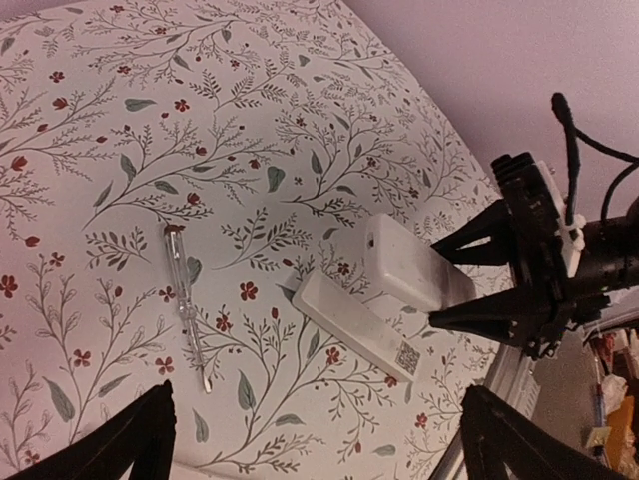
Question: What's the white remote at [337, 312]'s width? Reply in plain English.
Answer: Maybe 38 millimetres.

